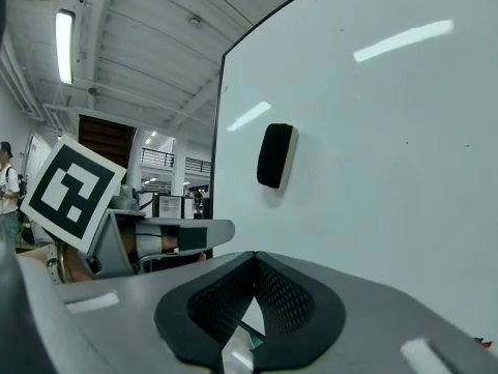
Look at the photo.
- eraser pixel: (276, 156)
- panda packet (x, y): Not found
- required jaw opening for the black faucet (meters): Black faucet not visible
